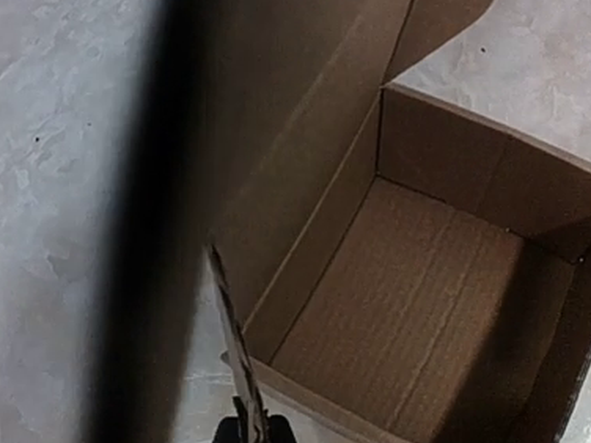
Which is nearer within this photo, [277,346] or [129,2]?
[277,346]

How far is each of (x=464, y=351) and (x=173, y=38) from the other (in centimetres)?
23.4

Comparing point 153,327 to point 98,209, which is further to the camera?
point 98,209

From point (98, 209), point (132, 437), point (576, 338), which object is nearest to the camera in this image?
point (576, 338)

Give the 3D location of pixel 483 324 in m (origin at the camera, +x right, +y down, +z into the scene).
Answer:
(0.074, 0.041, 0.210)

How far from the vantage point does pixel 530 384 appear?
0.642 feet

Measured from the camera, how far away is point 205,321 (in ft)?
0.75

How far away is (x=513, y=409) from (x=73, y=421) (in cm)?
17.5

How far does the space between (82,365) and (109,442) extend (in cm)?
3.6

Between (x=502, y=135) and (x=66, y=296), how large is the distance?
196 mm

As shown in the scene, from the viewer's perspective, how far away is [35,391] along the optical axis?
0.22 meters

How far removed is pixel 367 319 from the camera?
21.6 cm

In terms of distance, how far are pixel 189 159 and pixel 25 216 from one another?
90 millimetres

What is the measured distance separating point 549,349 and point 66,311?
8.07 inches

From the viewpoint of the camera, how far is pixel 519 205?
0.21m

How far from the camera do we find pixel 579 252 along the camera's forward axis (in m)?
0.21

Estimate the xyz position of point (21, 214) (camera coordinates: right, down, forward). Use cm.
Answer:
(-14.0, -0.1, 26.1)

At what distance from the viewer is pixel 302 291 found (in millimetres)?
207

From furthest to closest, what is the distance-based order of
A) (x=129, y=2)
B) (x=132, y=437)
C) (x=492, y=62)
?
(x=129, y=2), (x=492, y=62), (x=132, y=437)

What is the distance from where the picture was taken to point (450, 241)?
0.23m

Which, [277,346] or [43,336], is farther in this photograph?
[43,336]

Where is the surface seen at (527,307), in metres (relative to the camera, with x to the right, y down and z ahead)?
(0.094, 0.036, 0.210)

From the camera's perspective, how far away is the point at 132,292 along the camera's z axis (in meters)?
0.24
